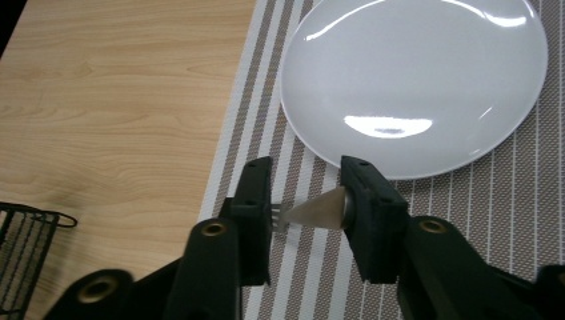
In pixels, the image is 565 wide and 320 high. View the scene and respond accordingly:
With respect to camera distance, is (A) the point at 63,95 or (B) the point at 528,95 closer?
(B) the point at 528,95

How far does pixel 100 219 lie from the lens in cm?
32.8

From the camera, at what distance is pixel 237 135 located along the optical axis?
0.295 m

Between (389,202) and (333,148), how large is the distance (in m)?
0.171

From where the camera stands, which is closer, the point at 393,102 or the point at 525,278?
the point at 525,278

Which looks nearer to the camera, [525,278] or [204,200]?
[525,278]

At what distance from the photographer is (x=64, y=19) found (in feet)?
1.544

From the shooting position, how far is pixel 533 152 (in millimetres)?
206

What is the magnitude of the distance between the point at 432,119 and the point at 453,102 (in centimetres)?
2.1

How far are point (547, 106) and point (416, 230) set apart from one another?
0.728 feet

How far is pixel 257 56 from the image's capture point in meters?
0.315

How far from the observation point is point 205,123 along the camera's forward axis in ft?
1.028

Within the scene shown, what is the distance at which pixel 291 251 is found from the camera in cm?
24.5

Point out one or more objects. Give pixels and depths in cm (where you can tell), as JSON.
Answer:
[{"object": "striped placemat", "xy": [487, 200], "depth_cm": 20.7}, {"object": "white plate", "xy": [412, 80], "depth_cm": 24.7}, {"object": "metal fork", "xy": [315, 208]}]

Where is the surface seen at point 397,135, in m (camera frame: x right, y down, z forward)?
(0.096, -0.021, 0.238)

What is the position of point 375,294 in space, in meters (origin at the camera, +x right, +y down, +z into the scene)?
(0.070, 0.099, 0.215)

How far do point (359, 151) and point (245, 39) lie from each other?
0.188 metres

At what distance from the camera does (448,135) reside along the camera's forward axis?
22.3 cm
